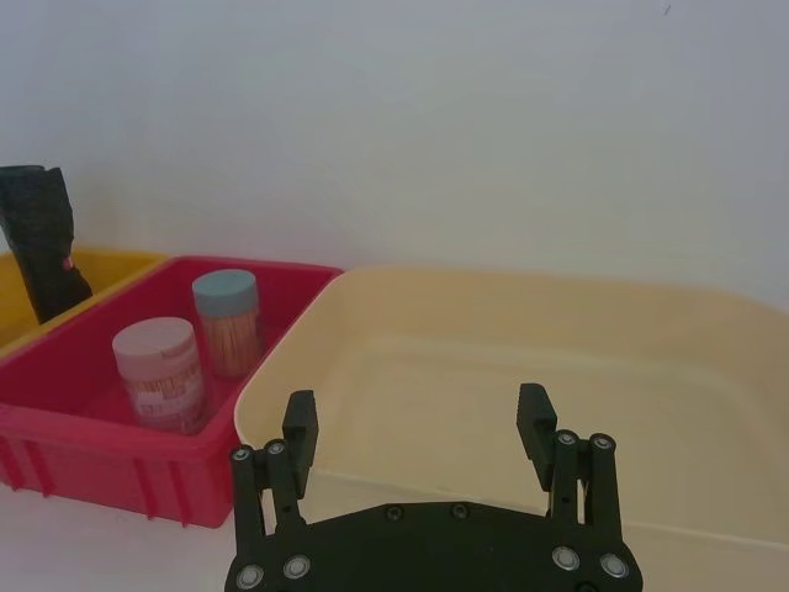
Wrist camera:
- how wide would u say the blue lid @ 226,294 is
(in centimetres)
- Roughly 4.8 centimetres.
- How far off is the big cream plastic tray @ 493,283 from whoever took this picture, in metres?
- Roughly 0.424 metres.
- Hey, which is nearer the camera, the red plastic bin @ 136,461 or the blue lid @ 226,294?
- The red plastic bin.
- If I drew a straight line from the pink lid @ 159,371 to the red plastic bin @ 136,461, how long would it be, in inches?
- Roughly 2.5 inches.
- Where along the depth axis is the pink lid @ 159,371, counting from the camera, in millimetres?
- Roughly 306 millimetres.
